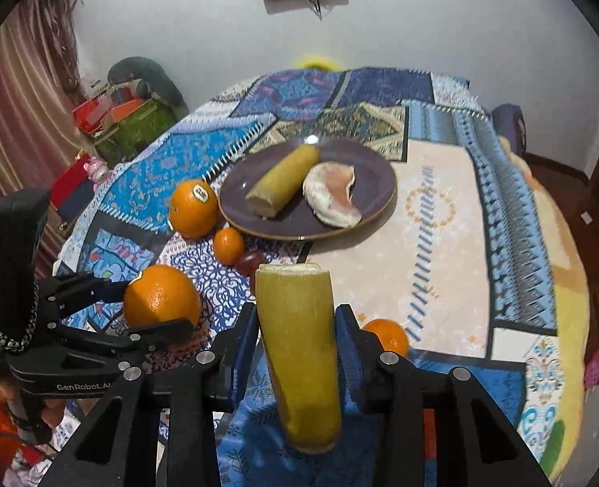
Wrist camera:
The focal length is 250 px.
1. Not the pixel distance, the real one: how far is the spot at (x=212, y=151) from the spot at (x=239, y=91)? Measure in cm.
23.7
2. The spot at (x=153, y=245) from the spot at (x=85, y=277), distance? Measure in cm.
11.3
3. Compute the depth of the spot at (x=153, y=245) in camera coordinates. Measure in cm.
26.6
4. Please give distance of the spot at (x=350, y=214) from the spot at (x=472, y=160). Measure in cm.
21.0
